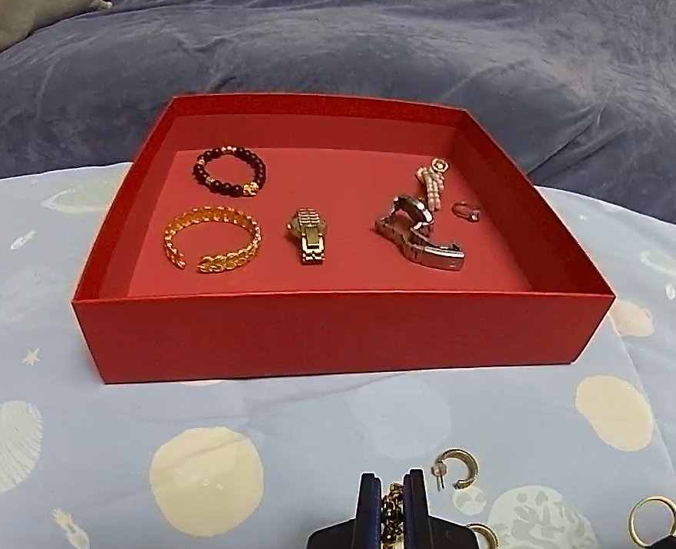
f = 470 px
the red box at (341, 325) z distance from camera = 19.0 centimeters.
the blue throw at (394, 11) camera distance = 94.7 centimeters.
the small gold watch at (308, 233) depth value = 27.3 centimeters.
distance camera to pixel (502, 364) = 22.3 centimeters.
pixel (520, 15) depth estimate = 100.2 centimeters.
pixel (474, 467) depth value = 17.7 centimeters.
